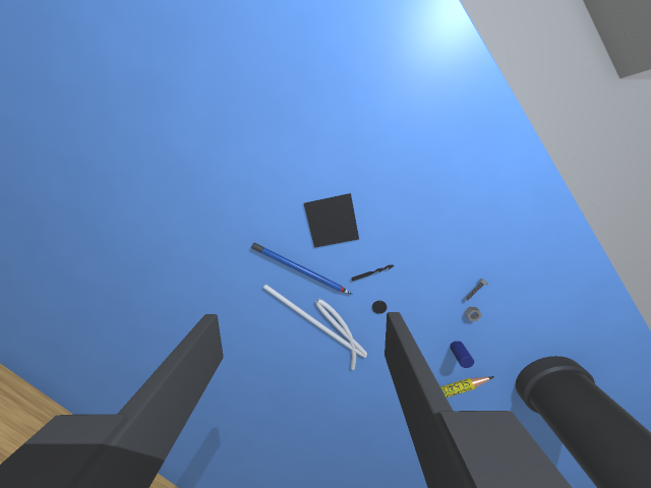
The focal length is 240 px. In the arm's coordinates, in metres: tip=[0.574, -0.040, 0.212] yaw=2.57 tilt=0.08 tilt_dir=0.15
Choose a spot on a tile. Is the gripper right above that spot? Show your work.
Tile: pixel (332, 220)
Where the gripper would land: (328, 220)
Gap right in the picture ≈ 0.004 m
Gap up in the picture ≈ 0.000 m
Picture right, in the arm's axes = (cos(yaw), sin(yaw)) = (cos(2.57), sin(2.57)) = (-0.841, 0.541)
Picture up, in the arm's axes = (-sin(yaw), cos(yaw)) = (-0.541, -0.841)
Move = gap right * picture right + gap up * picture up = 0.004 * (-0.841, 0.541) + 0.000 * (-0.541, -0.841) = (-0.003, 0.002) m
Goal = tip + move = (0.574, -0.040) + (-0.003, 0.002) = (0.571, -0.038) m
Distance to move = sqrt((-0.003)^2 + 0.002^2) = 0.004 m
Lined up (within 0.02 m)? 0.004 < 0.02, so yes
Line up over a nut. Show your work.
Nut: pixel (471, 311)
Where the gripper would land: (328, 220)
Gap right in the picture ≈ 0.184 m
Gap up in the picture ≈ -0.117 m
Picture right, in the arm's axes = (cos(yaw), sin(yaw)) = (cos(2.57), sin(2.57)) = (-0.841, 0.541)
Picture up, in the arm's axes = (-sin(yaw), cos(yaw)) = (-0.541, -0.841)
Move = gap right * picture right + gap up * picture up = 0.184 * (-0.841, 0.541) + (-0.117) * (-0.541, -0.841) = (-0.091, 0.198) m
Goal = tip + move = (0.574, -0.040) + (-0.091, 0.198) = (0.483, 0.158) m
Distance to move = sqrt((-0.091)^2 + 0.198^2) = 0.218 m
Lined up before the move (within 0.02 m)? 0.218 >= 0.02, so no
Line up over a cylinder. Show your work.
Cylinder: pixel (462, 354)
Where the gripper would land: (328, 220)
Gap right in the picture ≈ 0.173 m
Gap up in the picture ≈ -0.171 m
Picture right, in the arm's axes = (cos(yaw), sin(yaw)) = (cos(2.57), sin(2.57)) = (-0.841, 0.541)
Picture up, in the arm's axes = (-sin(yaw), cos(yaw)) = (-0.541, -0.841)
Move = gap right * picture right + gap up * picture up = 0.173 * (-0.841, 0.541) + (-0.171) * (-0.541, -0.841) = (-0.053, 0.237) m
Goal = tip + move = (0.574, -0.040) + (-0.053, 0.237) = (0.521, 0.197) m
Distance to move = sqrt((-0.053)^2 + 0.237^2) = 0.243 m
Lined up before the move (within 0.02 m)? 0.243 >= 0.02, so no
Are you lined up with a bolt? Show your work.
Bolt: pixel (476, 289)
Where the gripper would land: (328, 220)
Gap right in the picture ≈ 0.185 m
Gap up in the picture ≈ -0.087 m
Picture right, in the arm's axes = (cos(yaw), sin(yaw)) = (cos(2.57), sin(2.57)) = (-0.841, 0.541)
Picture up, in the arm's axes = (-sin(yaw), cos(yaw)) = (-0.541, -0.841)
Move = gap right * picture right + gap up * picture up = 0.185 * (-0.841, 0.541) + (-0.087) * (-0.541, -0.841) = (-0.109, 0.173) m
Goal = tip + move = (0.574, -0.040) + (-0.109, 0.173) = (0.465, 0.133) m
Distance to move = sqrt((-0.109)^2 + 0.173^2) = 0.204 m
Lined up (within 0.02 m)? 0.204 >= 0.02, so no
